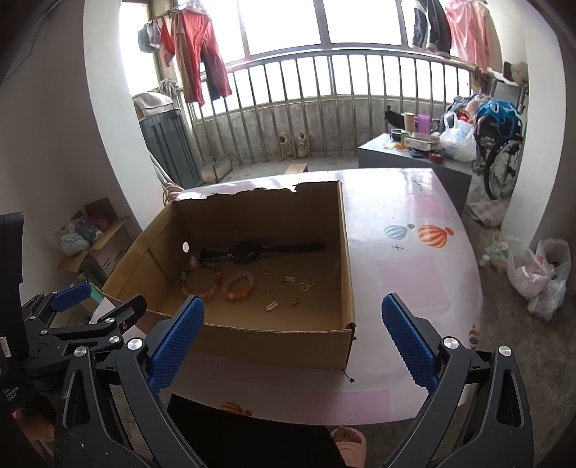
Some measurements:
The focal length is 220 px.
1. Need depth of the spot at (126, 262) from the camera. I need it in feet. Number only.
0.8
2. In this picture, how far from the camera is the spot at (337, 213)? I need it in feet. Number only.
1.1
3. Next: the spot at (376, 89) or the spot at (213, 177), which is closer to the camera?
spot at (376, 89)
